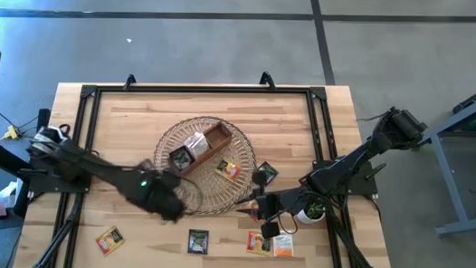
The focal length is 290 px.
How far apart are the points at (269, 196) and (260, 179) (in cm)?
7.0
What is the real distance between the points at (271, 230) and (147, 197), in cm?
36.7
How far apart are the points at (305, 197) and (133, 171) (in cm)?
42.0
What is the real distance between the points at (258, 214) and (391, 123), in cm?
41.1
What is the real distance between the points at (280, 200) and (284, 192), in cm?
2.7
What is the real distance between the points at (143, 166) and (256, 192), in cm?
33.4
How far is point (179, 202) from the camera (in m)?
0.709
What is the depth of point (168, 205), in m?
0.692
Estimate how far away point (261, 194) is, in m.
0.823
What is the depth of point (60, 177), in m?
0.905
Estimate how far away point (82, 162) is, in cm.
63.3
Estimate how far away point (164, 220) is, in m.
0.814
